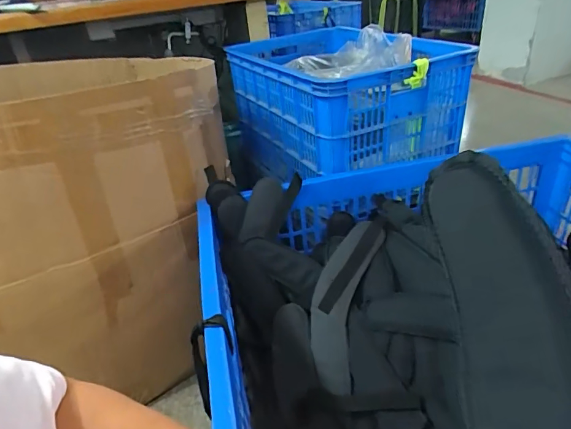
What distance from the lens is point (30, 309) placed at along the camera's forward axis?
0.679m

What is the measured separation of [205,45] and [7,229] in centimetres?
109.2

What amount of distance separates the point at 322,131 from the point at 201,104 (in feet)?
0.878

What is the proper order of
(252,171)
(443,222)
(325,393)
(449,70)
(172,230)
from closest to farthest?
(443,222) → (325,393) → (172,230) → (449,70) → (252,171)

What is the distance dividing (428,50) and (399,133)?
0.973ft

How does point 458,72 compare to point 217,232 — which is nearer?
point 217,232

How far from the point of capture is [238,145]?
57.24 inches

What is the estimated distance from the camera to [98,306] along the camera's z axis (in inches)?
28.98

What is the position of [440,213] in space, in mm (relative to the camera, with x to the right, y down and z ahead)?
(116, -1, 313)

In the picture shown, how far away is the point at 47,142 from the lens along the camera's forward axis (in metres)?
0.611

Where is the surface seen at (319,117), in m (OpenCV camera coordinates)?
(0.073, -0.209, 0.894)

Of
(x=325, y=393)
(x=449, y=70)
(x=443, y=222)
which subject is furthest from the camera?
(x=449, y=70)

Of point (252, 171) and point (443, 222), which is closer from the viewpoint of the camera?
point (443, 222)

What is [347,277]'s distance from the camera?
0.787m

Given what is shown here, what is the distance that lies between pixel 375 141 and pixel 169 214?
462 millimetres

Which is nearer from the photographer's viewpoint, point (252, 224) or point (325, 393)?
point (325, 393)

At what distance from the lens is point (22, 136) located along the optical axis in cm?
59.3

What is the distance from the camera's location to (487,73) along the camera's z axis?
251.4 cm

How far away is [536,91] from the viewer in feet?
8.172

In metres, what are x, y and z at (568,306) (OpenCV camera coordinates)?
(0.142, 0.046, 0.209)

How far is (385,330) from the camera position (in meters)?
0.718

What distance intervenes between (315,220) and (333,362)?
0.337m

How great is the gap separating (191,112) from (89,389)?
579mm
